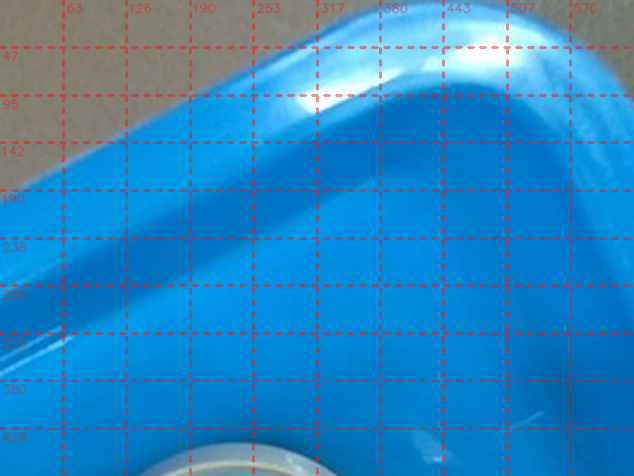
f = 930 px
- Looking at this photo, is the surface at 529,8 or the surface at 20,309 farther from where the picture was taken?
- the surface at 529,8
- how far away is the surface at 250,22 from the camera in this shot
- 18.1 cm
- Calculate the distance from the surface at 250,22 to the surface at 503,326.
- 7.5 cm
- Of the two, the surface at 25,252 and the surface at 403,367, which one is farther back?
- the surface at 403,367
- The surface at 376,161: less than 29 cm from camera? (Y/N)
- Y
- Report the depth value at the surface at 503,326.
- 18.0 cm
